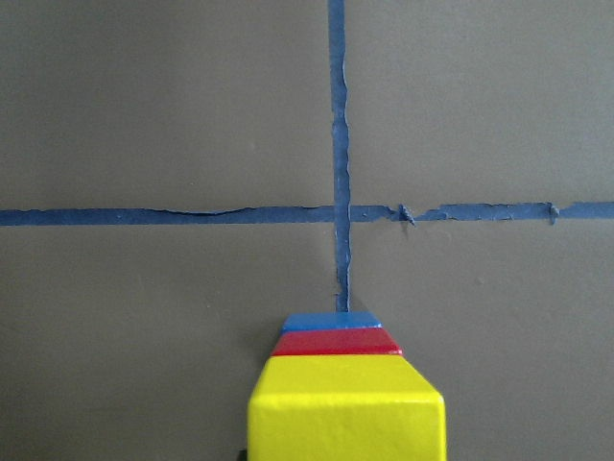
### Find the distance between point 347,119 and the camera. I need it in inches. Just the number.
10.6

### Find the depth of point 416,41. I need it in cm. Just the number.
27.2

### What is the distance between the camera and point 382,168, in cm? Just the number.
26.8

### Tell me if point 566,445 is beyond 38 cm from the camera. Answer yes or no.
no

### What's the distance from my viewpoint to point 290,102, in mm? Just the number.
271

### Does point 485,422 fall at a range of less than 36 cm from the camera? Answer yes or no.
yes

